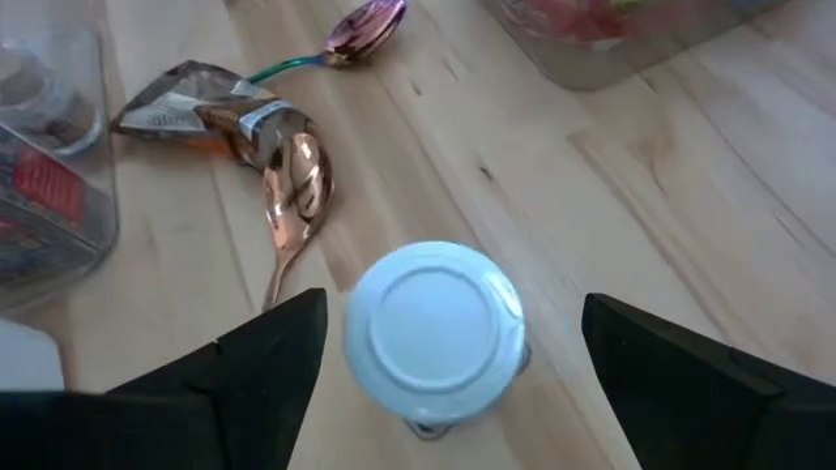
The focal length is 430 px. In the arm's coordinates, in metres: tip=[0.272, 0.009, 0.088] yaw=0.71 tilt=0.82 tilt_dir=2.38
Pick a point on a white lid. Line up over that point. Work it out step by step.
White lid: pixel (434, 332)
Where the gripper would land: (459, 309)
Offset right in the image ≈ -0.006 m
Offset up in the image ≈ -0.005 m
Image right, in the arm's axes = (cos(yaw), sin(yaw)) = (cos(0.71), sin(0.71)) = (0.758, 0.652)
Image up, in the arm's axes = (-sin(yaw), cos(yaw)) = (-0.652, 0.758)
Move = offset right × image right + offset up × image up = -0.006 × (0.758, 0.652) + (-0.005) × (-0.652, 0.758) = (-0.001, -0.008) m
New position = tip + move = (0.272, 0.009) + (-0.001, -0.008) = (0.271, 0.001) m
Length of the move = √((-0.001)² + (-0.008)²) = 0.008 m
Lined up to begin with (within 0.02 m)? 0.008 < 0.02, so yes
